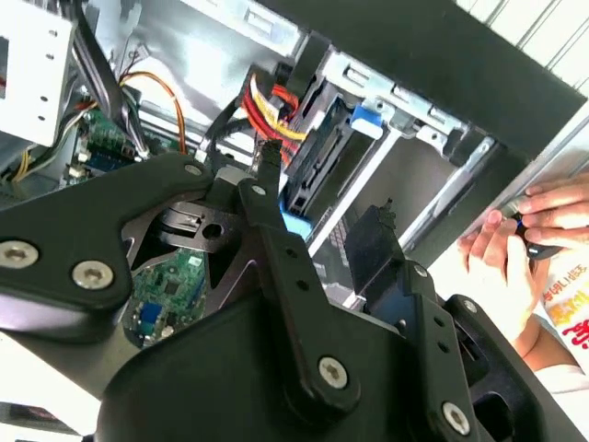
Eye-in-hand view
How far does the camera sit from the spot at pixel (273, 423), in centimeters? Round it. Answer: 6
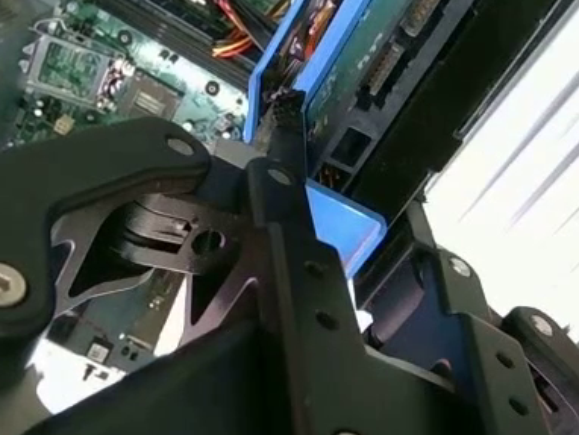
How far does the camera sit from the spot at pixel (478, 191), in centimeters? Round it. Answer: 50
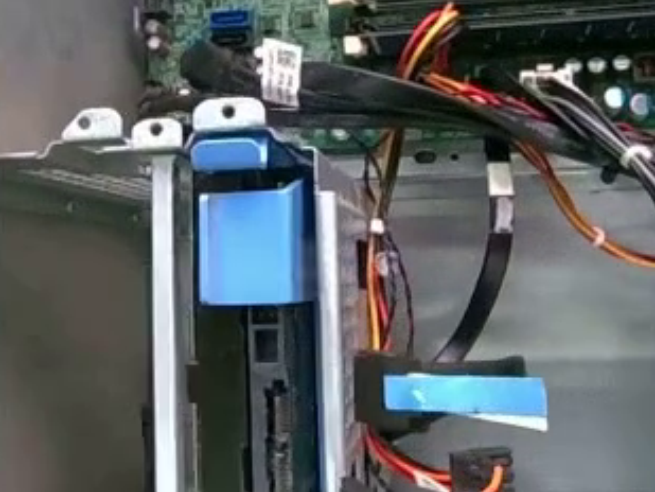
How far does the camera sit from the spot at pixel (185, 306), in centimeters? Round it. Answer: 20
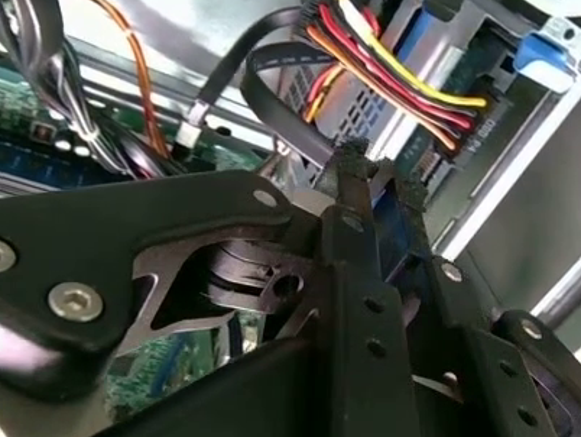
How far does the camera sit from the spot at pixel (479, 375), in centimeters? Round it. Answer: 9
